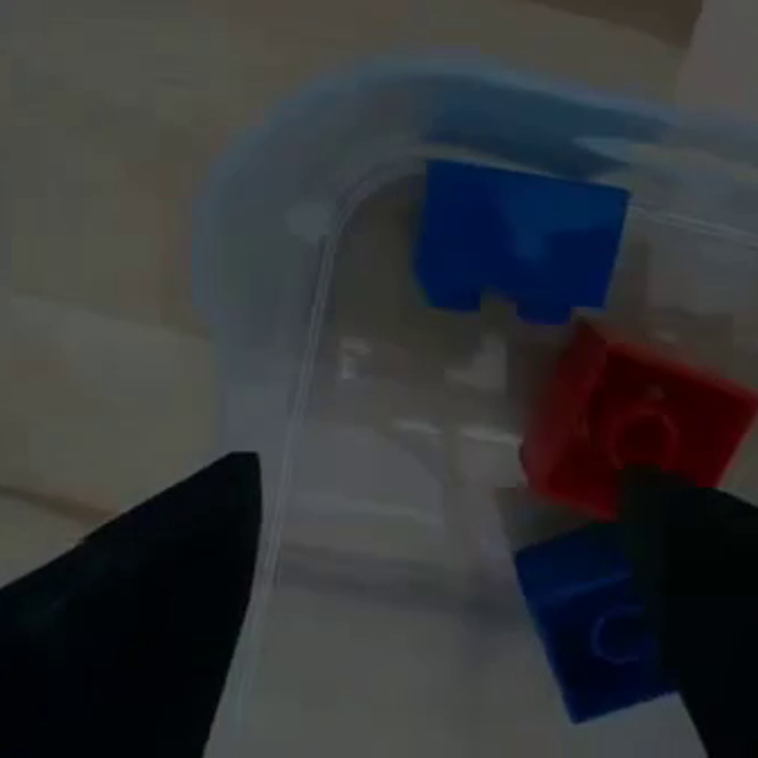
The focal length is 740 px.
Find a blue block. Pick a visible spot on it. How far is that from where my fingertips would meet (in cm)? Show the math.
Where the fingertips would meet: pixel (450, 481), depth ≈ 10.9 cm
Blue block: pixel (519, 238), depth ≈ 12.1 cm
Forward = object depth - fingertip depth = 12.1 - 10.9 = 1.2 cm
Right of the fingertips ≈ 1.3 cm
Down from the fingertips ≈ -3.8 cm
Total distance = sqrt(forward^2 + right^2 + down^2) = sqrt(1.2^2 + 1.3^2 + (-3.8)^2) = 4.2 cm
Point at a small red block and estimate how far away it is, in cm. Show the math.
Position in the image: (635, 409)
Opposite edges: (601, 517), (667, 358)
Apparent size = sqrt((667 - 601)^2 + (517 - 358)^2) = 172 px
Actual size ≈ 3.2 cm
Depth = focal length * actual size / apparent size = 740 * 3.2 / 172 = 13.8 cm
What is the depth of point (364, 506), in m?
0.169
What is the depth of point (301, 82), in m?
0.145
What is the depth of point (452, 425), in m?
0.164
